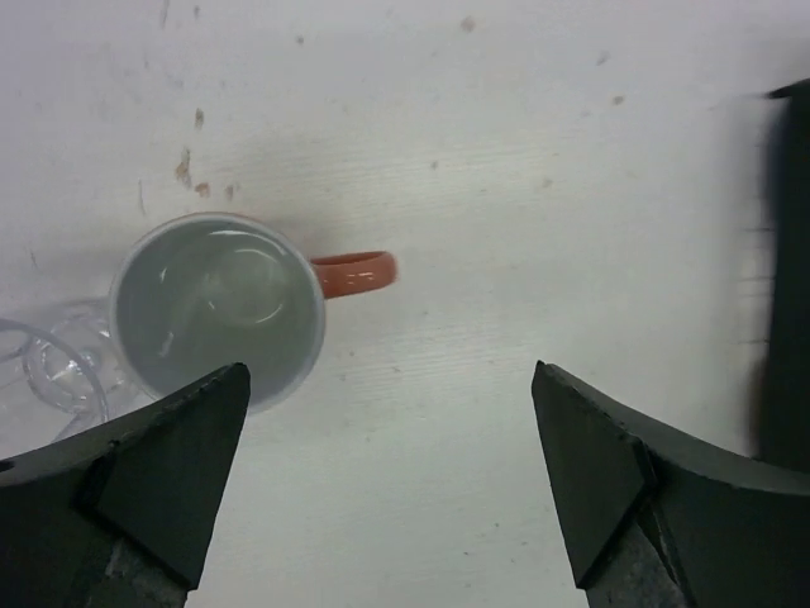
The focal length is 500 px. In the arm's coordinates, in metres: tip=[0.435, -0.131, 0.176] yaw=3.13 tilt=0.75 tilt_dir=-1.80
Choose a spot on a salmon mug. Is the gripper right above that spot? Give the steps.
Salmon mug: at (211, 291)
Going straight down, the gripper lands at: (344, 316)
Offset right in the image ≈ -0.075 m
Offset up in the image ≈ 0.016 m
Image right, in the arm's axes = (cos(yaw), sin(yaw)) = (cos(3.13), sin(3.13)) = (-1.000, 0.012)
Image up, in the arm's axes = (-sin(yaw), cos(yaw)) = (-0.012, -1.000)
Move = offset right * image right + offset up * image up = -0.075 * (-1.000, 0.012) + 0.016 * (-0.012, -1.000) = (0.075, -0.017) m
New position = tip + move = (0.435, -0.131) + (0.075, -0.017) = (0.510, -0.148) m
Length of the move = sqrt(0.075^2 + (-0.017)^2) = 0.077 m
Lined up (within 0.02 m)? 0.077 >= 0.02, so no
